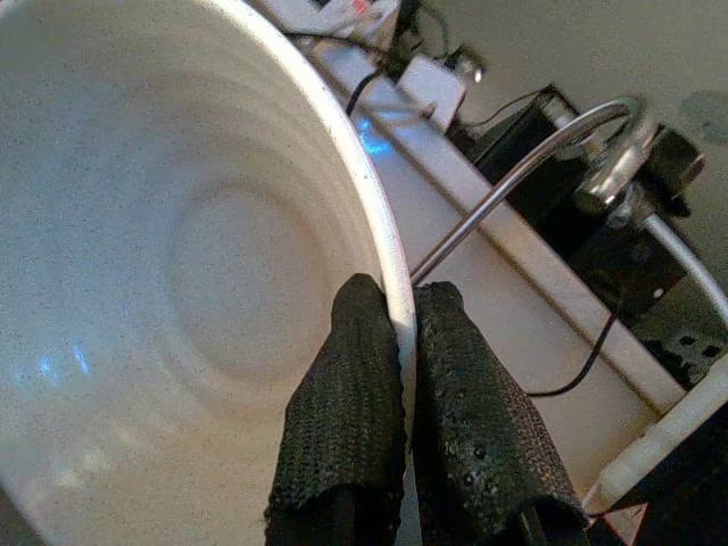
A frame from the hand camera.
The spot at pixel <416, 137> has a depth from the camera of 509 millimeters.
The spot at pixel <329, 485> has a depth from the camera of 55 millimeters.
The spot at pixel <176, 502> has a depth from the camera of 143 millimeters.
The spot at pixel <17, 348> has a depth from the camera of 147 millimeters.
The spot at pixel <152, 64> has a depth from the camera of 113 millimeters.
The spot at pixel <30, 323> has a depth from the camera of 148 millimeters.
